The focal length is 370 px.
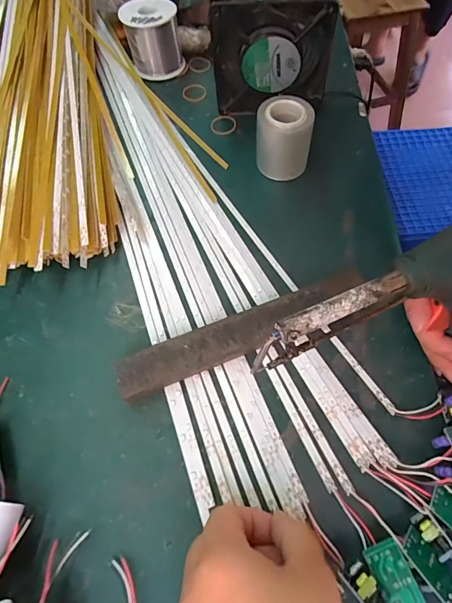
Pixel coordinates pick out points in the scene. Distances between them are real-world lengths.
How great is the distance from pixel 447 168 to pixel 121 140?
3.139 feet

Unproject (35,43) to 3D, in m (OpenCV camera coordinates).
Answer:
(-0.222, -0.303, 0.423)

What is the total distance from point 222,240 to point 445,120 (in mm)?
1777

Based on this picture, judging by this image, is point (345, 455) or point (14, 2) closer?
point (345, 455)

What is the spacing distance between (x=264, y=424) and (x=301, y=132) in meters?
0.253

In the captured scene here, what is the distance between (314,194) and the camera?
362 mm

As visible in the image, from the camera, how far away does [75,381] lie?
0.982 ft

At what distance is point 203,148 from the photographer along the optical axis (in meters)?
0.387

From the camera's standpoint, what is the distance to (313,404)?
278 mm

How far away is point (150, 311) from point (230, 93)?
0.880ft

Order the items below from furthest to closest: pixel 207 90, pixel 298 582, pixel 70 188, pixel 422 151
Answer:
pixel 422 151 > pixel 207 90 > pixel 70 188 > pixel 298 582

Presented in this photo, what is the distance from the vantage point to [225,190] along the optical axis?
0.370 m

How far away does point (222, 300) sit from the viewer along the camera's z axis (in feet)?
1.047

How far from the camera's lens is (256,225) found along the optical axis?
0.349m

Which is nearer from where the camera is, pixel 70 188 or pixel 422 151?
pixel 70 188

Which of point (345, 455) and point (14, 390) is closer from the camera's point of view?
point (345, 455)

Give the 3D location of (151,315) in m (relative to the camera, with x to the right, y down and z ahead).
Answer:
(-0.061, 0.010, 0.317)

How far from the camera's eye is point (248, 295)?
12.65 inches

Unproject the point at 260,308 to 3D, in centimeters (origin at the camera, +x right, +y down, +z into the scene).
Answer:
(2.9, 0.4, 29.5)

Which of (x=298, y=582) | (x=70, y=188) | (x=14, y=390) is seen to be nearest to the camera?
(x=298, y=582)

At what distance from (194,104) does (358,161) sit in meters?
0.210

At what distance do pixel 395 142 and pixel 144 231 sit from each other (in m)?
0.983

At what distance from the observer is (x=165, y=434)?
0.279m
